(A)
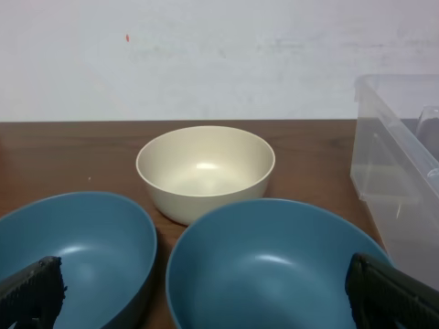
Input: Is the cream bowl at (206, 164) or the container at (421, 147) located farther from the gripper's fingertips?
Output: The cream bowl.
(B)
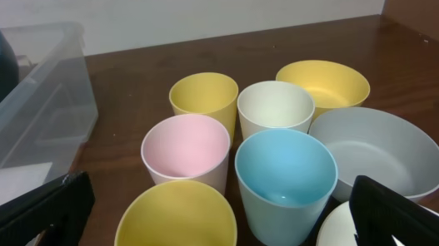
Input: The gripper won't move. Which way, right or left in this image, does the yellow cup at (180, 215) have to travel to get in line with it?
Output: Right.
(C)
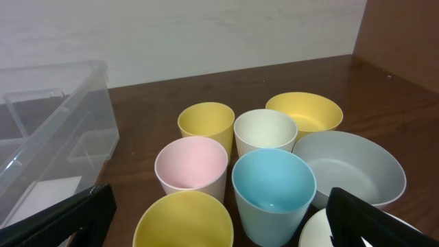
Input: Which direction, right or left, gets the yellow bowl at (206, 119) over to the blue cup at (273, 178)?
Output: Right.
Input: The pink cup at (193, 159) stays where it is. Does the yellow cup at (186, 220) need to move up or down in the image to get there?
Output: Up.
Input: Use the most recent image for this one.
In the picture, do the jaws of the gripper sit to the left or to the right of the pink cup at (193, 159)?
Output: Right.
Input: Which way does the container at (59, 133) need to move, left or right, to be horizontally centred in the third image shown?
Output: Right.
